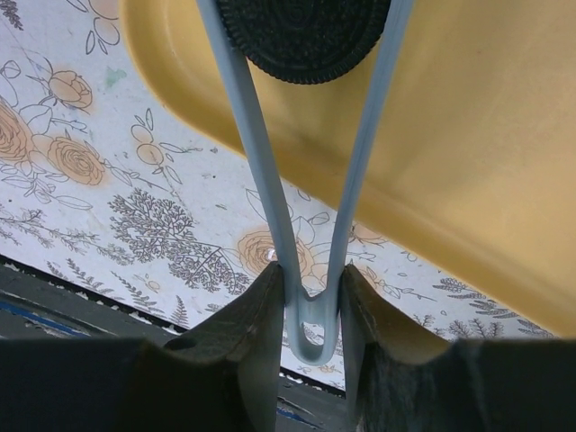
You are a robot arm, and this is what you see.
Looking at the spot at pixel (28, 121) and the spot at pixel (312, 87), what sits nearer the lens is the spot at pixel (312, 87).
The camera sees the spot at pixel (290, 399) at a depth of 31cm.
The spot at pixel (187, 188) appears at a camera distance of 19cm.
